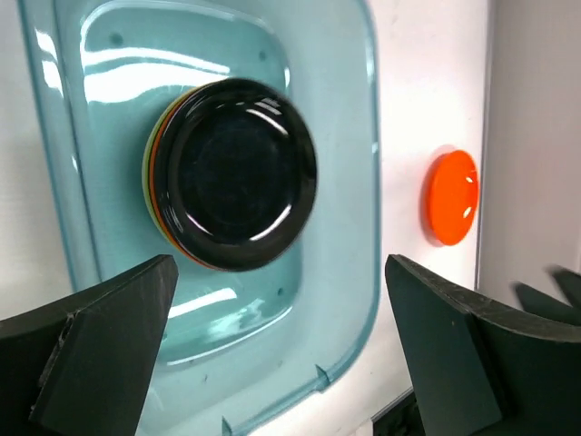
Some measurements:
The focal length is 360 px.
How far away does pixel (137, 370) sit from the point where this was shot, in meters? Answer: About 0.115m
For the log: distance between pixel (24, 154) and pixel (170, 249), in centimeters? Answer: About 11.9cm
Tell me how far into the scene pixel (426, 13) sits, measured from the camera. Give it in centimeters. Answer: About 47.6cm
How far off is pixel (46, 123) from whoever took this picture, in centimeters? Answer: About 23.3cm
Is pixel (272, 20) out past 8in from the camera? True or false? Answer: True
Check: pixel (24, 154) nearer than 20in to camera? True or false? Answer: True
